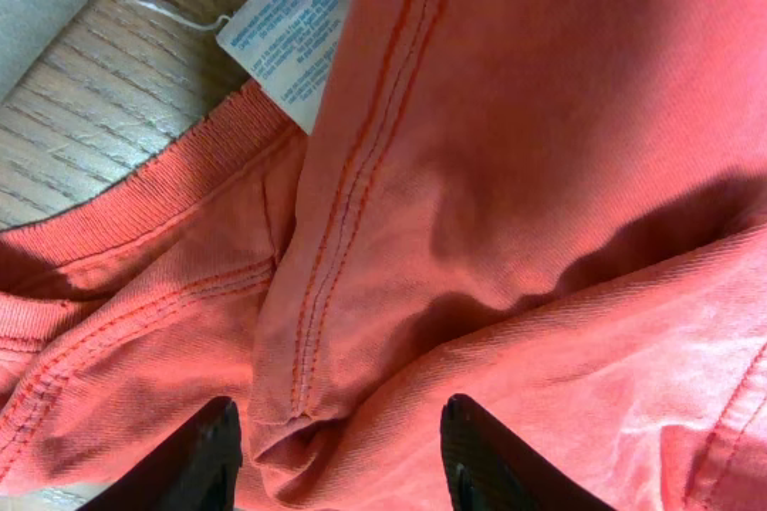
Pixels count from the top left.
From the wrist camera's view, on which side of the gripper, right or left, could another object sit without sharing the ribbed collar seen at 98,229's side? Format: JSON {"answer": "right"}
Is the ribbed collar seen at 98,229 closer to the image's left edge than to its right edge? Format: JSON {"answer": "yes"}
